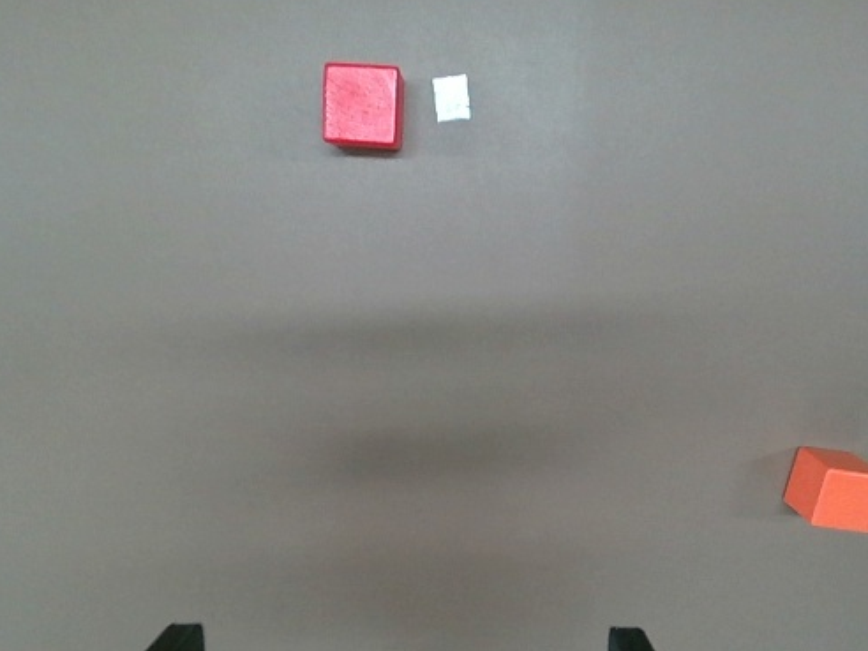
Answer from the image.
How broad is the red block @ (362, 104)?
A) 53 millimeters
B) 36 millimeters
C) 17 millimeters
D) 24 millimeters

A

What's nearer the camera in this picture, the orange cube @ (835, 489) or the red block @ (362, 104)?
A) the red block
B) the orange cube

A

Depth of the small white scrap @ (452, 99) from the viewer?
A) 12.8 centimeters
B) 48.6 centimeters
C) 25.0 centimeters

B

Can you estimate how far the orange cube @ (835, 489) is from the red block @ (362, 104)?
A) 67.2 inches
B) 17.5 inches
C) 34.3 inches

B

